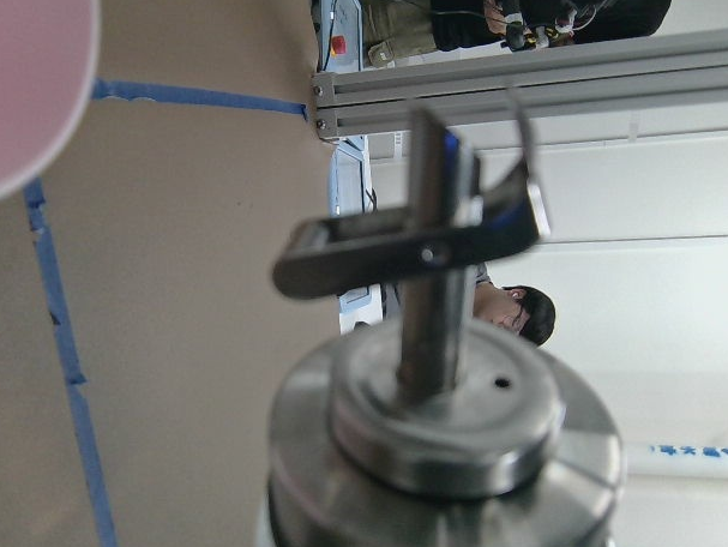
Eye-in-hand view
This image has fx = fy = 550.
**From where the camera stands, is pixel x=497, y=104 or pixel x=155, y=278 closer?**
Pixel x=155, y=278

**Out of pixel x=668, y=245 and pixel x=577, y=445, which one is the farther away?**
Pixel x=668, y=245

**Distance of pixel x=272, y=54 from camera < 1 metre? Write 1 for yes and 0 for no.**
1

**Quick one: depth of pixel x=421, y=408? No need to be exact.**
About 0.13 metres

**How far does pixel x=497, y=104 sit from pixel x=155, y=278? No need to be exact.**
About 0.36 metres

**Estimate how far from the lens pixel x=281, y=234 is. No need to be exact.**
About 0.49 metres

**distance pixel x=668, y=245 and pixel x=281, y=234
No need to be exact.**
About 2.25 metres

